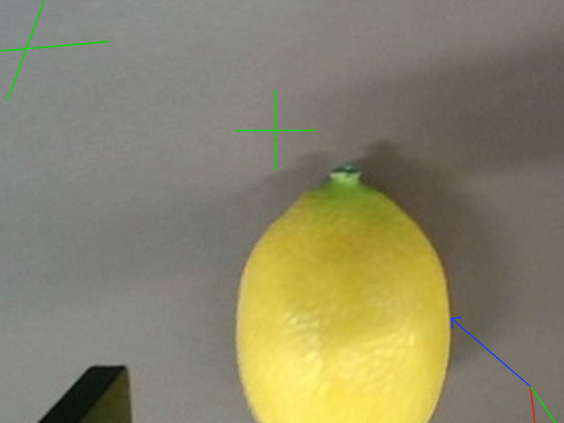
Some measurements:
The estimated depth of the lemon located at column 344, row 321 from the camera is 207 millimeters.
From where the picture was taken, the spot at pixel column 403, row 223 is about 225 millimeters away.
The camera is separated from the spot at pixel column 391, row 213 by 225 millimeters.
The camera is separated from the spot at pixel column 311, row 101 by 232 millimeters.
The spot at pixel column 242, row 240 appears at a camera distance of 256 millimeters.
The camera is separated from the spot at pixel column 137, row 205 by 257 millimeters.
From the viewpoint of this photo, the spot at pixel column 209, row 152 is 245 millimeters away.
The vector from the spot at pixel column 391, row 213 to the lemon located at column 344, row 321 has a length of 36 millimeters.
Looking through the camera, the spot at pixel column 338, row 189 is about 231 millimeters away.
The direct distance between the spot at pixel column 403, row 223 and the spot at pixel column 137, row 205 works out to 85 millimeters.
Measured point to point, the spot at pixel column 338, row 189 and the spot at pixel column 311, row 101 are 27 millimeters apart.
